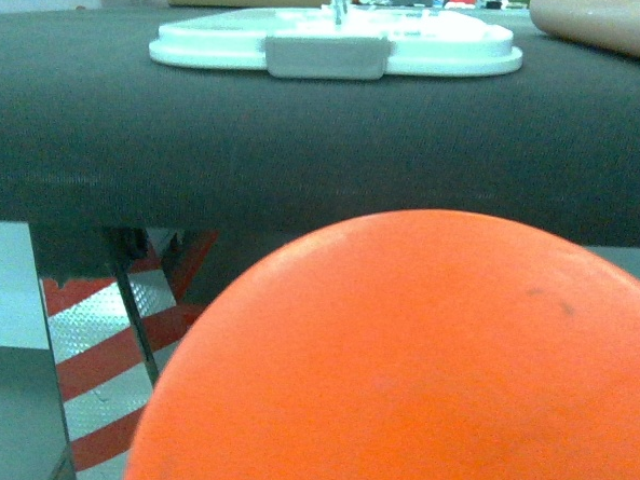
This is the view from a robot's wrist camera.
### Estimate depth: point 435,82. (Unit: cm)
Looking through the camera, point 435,82 is about 22.6 centimeters away.

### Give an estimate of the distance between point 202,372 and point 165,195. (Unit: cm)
The real-world distance between point 202,372 and point 165,195 is approximately 15.2 centimeters.

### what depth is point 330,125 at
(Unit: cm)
Looking through the camera, point 330,125 is about 19.9 centimeters away.

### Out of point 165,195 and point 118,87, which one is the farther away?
Between point 165,195 and point 118,87, the more distant from the lens is point 118,87.

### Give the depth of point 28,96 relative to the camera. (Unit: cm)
Point 28,96 has a depth from the camera of 22.9 centimeters.

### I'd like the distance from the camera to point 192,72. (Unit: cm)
The scene depth at point 192,72 is 24.6 centimeters.

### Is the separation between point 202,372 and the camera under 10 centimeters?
yes

